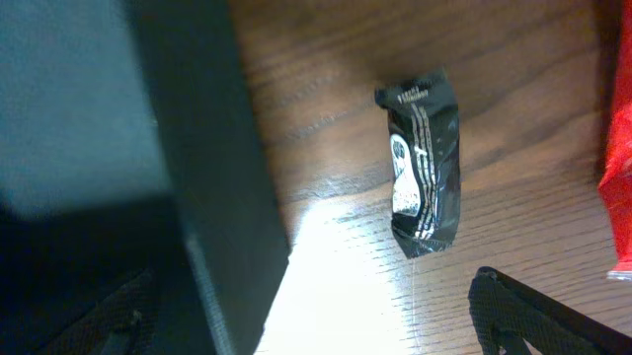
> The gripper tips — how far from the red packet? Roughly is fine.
13 cm
